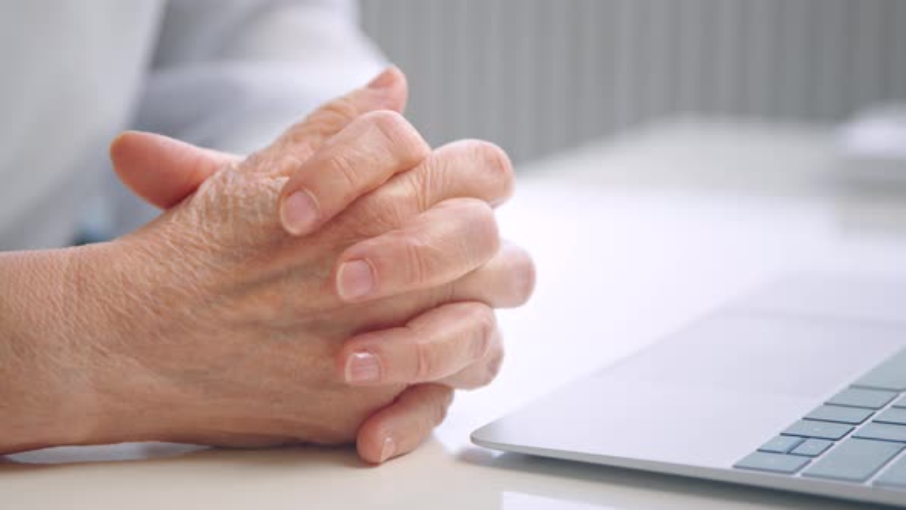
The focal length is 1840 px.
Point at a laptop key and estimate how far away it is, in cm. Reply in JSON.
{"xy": [773, 463], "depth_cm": 44.2}
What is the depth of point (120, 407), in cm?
47.5
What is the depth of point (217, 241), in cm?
47.7
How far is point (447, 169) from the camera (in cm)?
49.4
